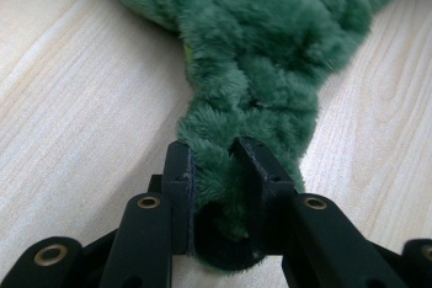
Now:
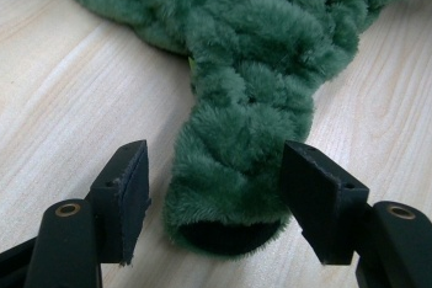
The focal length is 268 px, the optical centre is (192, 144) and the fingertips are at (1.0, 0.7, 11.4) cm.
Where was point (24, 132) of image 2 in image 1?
out of view
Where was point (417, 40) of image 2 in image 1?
[427, 14]
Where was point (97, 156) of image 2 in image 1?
[78, 151]
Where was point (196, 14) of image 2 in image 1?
out of view
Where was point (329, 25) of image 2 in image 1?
[338, 2]
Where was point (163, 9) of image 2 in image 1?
out of view
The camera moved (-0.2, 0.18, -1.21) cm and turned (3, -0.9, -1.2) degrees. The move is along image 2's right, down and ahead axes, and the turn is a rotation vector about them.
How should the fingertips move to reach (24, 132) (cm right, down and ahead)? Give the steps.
In image 1: out of view, so can't triangulate
Depth ≈ 12.1 cm
Right of the camera = (x − centre x) × depth ÷ focal length = (24 − 192) × 12.1 ÷ 268 = -7.6 cm
Down from the camera = (y − centre y) × depth ÷ focal length = (132 − 144) × 12.1 ÷ 268 = -0.5 cm
Offset = (right, down, depth) − fingertips = (-7.6, -0.5, 12.1) − (1.0, 0.7, 11.4) = (-8.6, -1.2, 0.7) cm
Between the fingers? no
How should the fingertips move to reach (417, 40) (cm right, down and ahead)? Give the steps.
In image 1: (427, 14)
Lens distortion: small
Without the rotation = (427, 14) rotated by (-3, 0.9, 1.2) degrees = (431, 34)
Shift in x = 431 − 417 = 14 px
Pixels from centre = 431 − 192 = 239 px
Depth = (focal length × move right − pixels from centre × move ahead) ÷ shift = (268 × (-0.2) − 239 × (-1.21)) ÷ 14 = (-53.6 − (-289.19)) ÷ 14 = 235.59 ÷ 14 = 16.8 cm
Right of the camera ≈ 14.3 cm
Down from the camera ≈ -6.6 cm
Offset = (right, down, depth) − fingertips = (14.3, -6.6, 16.8) − (1.0, 0.7, 11.4) = (13.3, -7.3, 5.4) cm
Between the fingers? no
